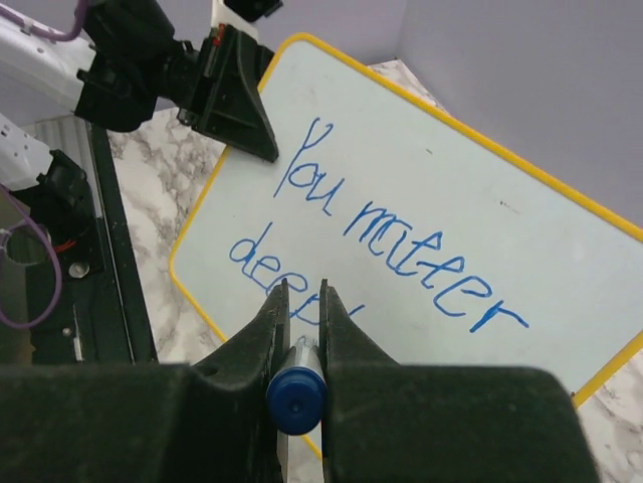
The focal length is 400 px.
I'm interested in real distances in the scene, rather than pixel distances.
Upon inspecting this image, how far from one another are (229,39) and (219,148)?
0.450 m

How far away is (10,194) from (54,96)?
210mm

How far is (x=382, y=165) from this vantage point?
0.307m

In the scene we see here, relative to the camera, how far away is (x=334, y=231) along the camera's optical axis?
0.326 meters

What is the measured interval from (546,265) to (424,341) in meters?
0.096

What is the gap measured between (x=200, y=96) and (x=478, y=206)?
27.0cm

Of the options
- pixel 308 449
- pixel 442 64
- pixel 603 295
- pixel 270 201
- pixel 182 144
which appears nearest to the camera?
pixel 603 295

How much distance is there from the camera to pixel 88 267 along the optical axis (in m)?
0.622

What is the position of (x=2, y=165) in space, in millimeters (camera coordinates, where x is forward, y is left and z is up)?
(487, 402, 98)

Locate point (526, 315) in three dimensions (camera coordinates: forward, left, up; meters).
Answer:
(0.255, -0.132, -0.047)

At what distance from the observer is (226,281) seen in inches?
14.92

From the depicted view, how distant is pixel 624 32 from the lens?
1.747 feet

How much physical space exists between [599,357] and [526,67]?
2.020 feet

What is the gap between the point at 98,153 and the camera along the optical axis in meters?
0.758

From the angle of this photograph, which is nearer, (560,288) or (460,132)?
(560,288)

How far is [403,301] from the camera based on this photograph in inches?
11.61

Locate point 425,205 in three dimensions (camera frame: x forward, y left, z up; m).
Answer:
(0.290, -0.074, 0.028)

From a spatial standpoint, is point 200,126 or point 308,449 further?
point 308,449

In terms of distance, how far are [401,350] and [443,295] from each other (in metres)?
0.052

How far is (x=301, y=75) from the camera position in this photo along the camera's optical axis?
1.127 feet

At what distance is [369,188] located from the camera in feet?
1.023

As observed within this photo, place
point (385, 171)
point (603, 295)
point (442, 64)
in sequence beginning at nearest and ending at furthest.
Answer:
point (603, 295)
point (385, 171)
point (442, 64)

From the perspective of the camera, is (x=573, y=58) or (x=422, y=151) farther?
(x=573, y=58)
